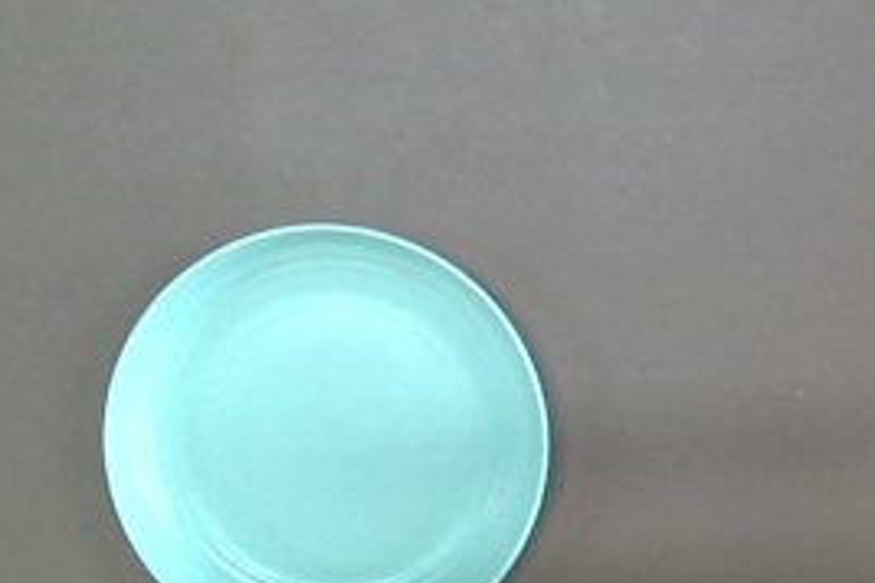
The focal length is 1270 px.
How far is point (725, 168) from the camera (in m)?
0.579
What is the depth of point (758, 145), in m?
0.578
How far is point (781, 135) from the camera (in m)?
0.577
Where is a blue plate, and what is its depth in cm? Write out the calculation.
Pixel: (326, 420)
Edges: (106, 442), (545, 442)
Span in the image = 545 - 106 = 439 px
Physical span ≈ 19.7 cm
Depth = focal length × physical span / span in the image = 1270 × 19.7 / 439 = 57.0 cm
